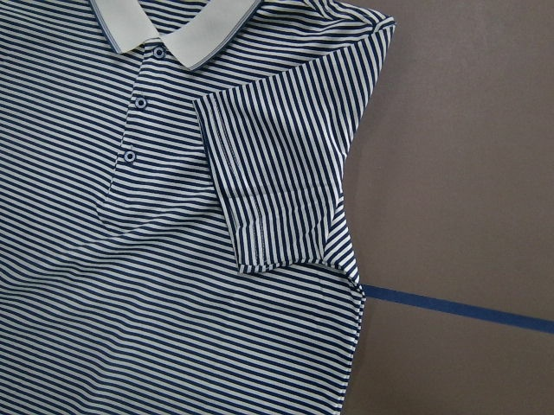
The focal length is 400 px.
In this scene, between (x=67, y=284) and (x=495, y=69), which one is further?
(x=67, y=284)

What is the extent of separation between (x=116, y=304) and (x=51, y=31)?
10.65 inches

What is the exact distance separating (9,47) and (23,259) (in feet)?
0.686

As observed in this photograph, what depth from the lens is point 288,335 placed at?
34.0 centimetres

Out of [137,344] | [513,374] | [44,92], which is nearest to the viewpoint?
[513,374]

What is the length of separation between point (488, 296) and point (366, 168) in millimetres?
145

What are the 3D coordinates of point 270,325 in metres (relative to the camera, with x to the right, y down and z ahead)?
(-0.006, 0.102, 0.342)

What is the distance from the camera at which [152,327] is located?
1.166 feet

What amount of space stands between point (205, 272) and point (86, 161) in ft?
0.506

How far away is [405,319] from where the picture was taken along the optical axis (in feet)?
1.098

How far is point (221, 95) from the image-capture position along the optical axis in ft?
1.192

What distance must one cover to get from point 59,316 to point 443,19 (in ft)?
1.423

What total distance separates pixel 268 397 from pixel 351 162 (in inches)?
8.40

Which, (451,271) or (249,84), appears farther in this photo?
(249,84)

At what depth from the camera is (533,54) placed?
0.333 metres

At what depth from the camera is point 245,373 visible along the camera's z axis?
1.124 ft

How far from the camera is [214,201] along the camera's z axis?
1.158 ft

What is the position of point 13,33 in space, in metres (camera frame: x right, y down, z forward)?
(-0.260, -0.170, 0.391)

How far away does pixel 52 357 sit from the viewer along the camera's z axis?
1.200ft

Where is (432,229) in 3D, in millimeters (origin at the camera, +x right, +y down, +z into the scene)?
(130, 20, 336)

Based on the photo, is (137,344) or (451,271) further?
(137,344)

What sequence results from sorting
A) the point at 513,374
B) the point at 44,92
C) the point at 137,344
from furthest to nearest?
the point at 44,92 > the point at 137,344 > the point at 513,374

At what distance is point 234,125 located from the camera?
358mm
